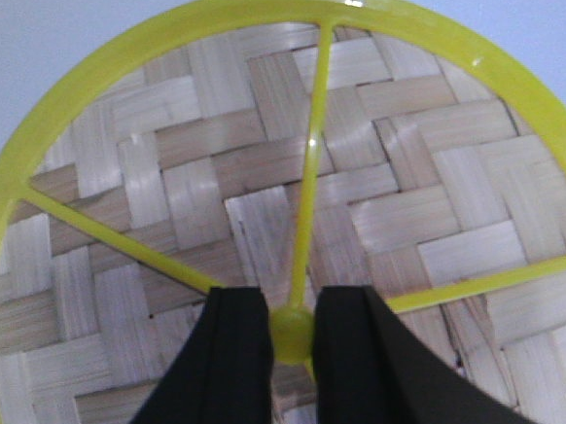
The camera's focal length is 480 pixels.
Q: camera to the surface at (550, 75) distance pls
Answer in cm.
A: It's about 30.9 cm away.
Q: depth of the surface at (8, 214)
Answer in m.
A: 0.152 m from the camera.
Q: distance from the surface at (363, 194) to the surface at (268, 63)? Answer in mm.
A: Best guess: 55 mm.
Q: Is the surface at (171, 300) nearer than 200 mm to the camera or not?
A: Yes
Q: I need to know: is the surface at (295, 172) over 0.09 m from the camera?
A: Yes
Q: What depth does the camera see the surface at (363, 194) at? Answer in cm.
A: The surface at (363, 194) sits about 14.6 cm away.
